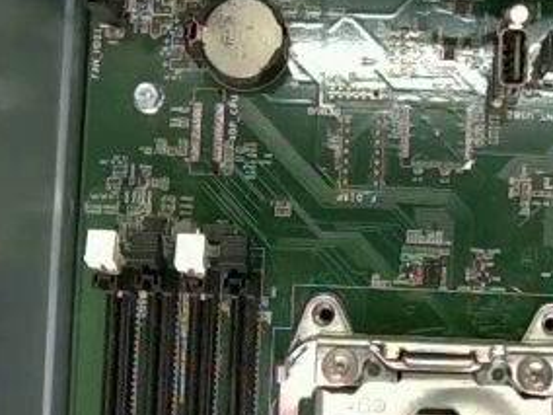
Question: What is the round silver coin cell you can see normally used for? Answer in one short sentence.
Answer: It keeps the clock and settings powered when the computer is off.

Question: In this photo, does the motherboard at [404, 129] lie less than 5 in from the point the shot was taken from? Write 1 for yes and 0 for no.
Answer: 0

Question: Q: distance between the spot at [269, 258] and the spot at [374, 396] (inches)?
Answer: 1.7 in

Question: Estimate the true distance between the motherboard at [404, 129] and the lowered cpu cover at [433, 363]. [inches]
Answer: 2.3 in

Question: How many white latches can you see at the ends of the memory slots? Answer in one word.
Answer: Two

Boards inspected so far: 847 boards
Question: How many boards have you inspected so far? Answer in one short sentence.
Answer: I have inspected 847 boards so far.

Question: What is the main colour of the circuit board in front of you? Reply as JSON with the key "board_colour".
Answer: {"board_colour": "green"}

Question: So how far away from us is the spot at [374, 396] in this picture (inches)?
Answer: 7.0 in

